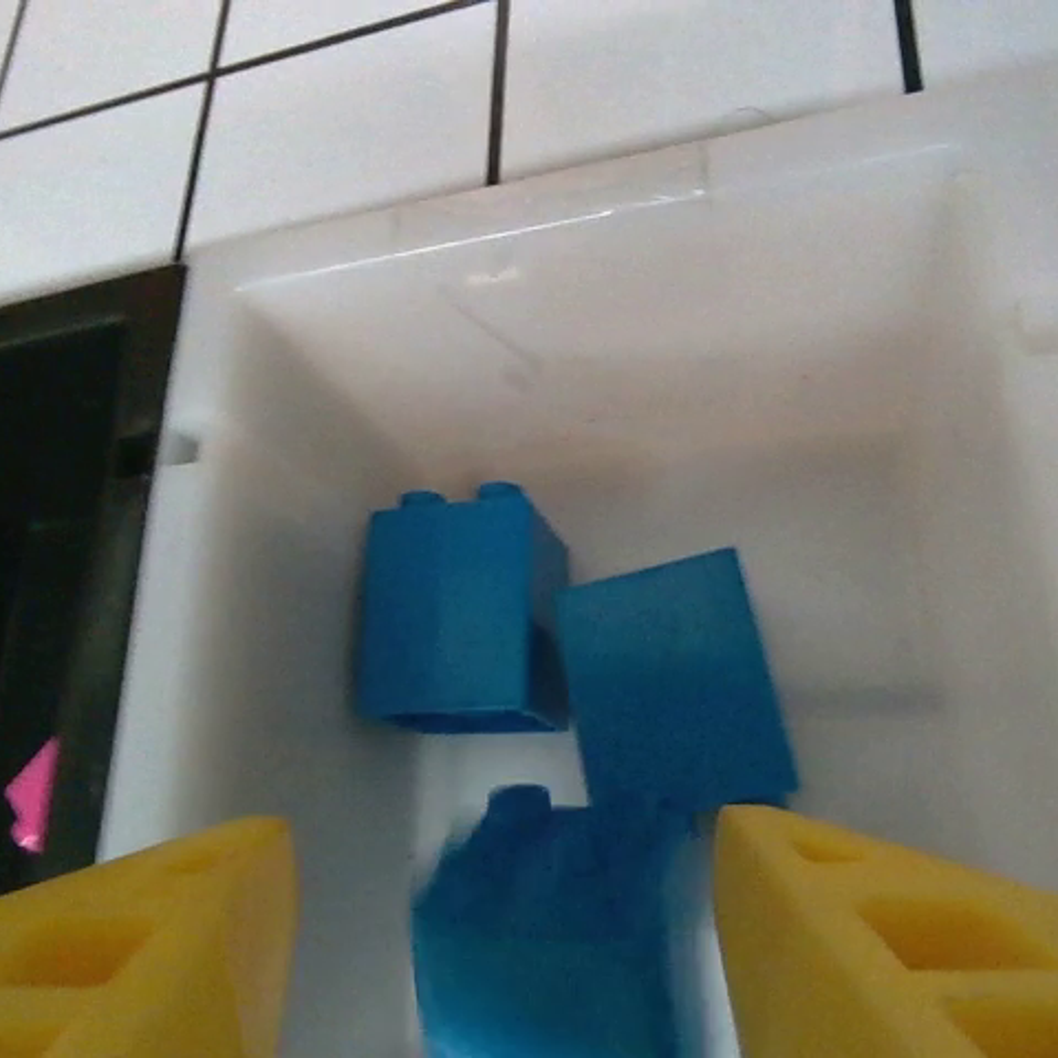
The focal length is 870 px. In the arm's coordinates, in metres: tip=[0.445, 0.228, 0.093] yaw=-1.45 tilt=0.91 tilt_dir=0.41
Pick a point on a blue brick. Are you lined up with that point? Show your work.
Blue brick: pixel (547, 953)
Where the gripper would land if lowered vertically: (582, 868)
Error right in the image ≈ -0.004 m
Error up in the image ≈ -0.011 m
Image right, in the arm's axes = (cos(yaw), sin(yaw)) = (cos(-1.45), sin(-1.45)) = (0.121, -0.993)
Image up, in the arm's axes = (-sin(yaw), cos(yaw)) = (0.993, 0.121)
Move = error right * image right + error up * image up = -0.004 * (0.121, -0.993) + (-0.011) * (0.993, 0.121) = (-0.011, 0.003) m
New position = tip + move = (0.445, 0.228) + (-0.011, 0.003) = (0.434, 0.231) m
Distance to move = sqrt((-0.011)^2 + 0.003^2) = 0.011 m
Lined up (within 0.02 m)? 0.011 < 0.02, so yes
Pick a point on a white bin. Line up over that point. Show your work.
White bin: pixel (805, 342)
Where the gripper would land if lowered vertically: (582, 868)
Error right in the image ≈ 0.041 m
Error up in the image ≈ 0.073 m
Image right, in the arm's axes = (cos(yaw), sin(yaw)) = (cos(-1.45), sin(-1.45)) = (0.121, -0.993)
Image up, in the arm's axes = (-sin(yaw), cos(yaw)) = (0.993, 0.121)
Move = error right * image right + error up * image up = 0.041 * (0.121, -0.993) + 0.073 * (0.993, 0.121) = (0.077, -0.032) m
New position = tip + move = (0.445, 0.228) + (0.077, -0.032) = (0.522, 0.196) m
Distance to move = sqrt(0.077^2 + (-0.032)^2) = 0.083 m
Lined up before moving (within 0.02 m)? 0.083 >= 0.02, so no
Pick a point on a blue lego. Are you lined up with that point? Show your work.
Blue lego: pixel (673, 704)
Where the gripper would land if lowered vertically: (582, 868)
Error right in the image ≈ 0.014 m
Error up in the image ≈ 0.024 m
Image right, in the arm's axes = (cos(yaw), sin(yaw)) = (cos(-1.45), sin(-1.45)) = (0.121, -0.993)
Image up, in the arm's axes = (-sin(yaw), cos(yaw)) = (0.993, 0.121)
Move = error right * image right + error up * image up = 0.014 * (0.121, -0.993) + 0.024 * (0.993, 0.121) = (0.026, -0.011) m
New position = tip + move = (0.445, 0.228) + (0.026, -0.011) = (0.471, 0.217) m
Distance to move = sqrt(0.026^2 + (-0.011)^2) = 0.028 m
Lined up (within 0.02 m)? 0.028 >= 0.02, so no
